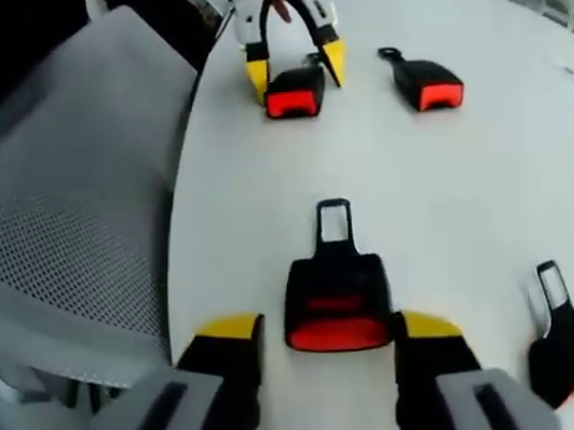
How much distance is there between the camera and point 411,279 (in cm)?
12.9

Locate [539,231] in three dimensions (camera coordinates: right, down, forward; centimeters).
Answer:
(16.6, 1.5, 11.4)

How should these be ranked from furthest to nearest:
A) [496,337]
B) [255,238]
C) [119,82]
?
[119,82] > [255,238] > [496,337]

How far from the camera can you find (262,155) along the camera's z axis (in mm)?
213

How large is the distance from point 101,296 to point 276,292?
0.114 meters

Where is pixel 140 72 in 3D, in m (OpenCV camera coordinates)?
(-0.191, -0.172, 0.259)

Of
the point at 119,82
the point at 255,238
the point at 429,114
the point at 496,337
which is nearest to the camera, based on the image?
the point at 496,337

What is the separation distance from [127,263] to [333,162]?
0.171m

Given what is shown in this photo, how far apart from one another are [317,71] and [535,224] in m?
0.235

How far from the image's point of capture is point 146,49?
0.279m

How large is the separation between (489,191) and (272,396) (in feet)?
0.613

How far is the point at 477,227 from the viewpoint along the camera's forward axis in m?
0.132

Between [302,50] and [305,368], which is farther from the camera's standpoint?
[302,50]

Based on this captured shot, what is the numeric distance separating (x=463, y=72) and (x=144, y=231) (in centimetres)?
37.5

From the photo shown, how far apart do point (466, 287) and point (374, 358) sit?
0.063 meters

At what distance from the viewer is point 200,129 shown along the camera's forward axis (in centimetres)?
26.5

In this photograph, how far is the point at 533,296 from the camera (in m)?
0.097

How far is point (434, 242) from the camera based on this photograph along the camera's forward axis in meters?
0.136

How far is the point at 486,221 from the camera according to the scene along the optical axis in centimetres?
13.2

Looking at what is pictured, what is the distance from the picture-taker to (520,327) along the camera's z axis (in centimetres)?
9.2

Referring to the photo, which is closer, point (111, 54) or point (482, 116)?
point (482, 116)

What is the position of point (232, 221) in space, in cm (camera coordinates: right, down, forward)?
(-3.8, 0.5, 18.3)

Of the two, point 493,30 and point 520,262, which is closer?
point 520,262
